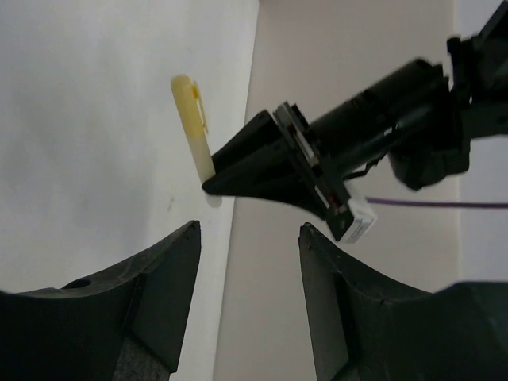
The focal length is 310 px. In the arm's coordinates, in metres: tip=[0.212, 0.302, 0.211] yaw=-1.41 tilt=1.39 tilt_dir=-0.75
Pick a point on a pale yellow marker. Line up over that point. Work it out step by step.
Pale yellow marker: pixel (184, 87)
Going straight down, the gripper lands: left of the image
Gap right in the image ≈ 0.061 m
Gap up in the image ≈ 0.071 m
Image right, in the arm's axes = (cos(yaw), sin(yaw)) = (cos(-1.41), sin(-1.41)) = (0.160, -0.987)
Image up, in the arm's axes = (-sin(yaw), cos(yaw)) = (0.987, 0.160)
Move = gap right * image right + gap up * image up = 0.061 * (0.160, -0.987) + 0.071 * (0.987, 0.160) = (0.080, -0.049) m
Goal = tip + move = (0.212, 0.302) + (0.080, -0.049) = (0.292, 0.253) m
Distance to move = sqrt(0.080^2 + (-0.049)^2) = 0.094 m
Lined up before moving (within 0.02 m)? 0.094 >= 0.02, so no
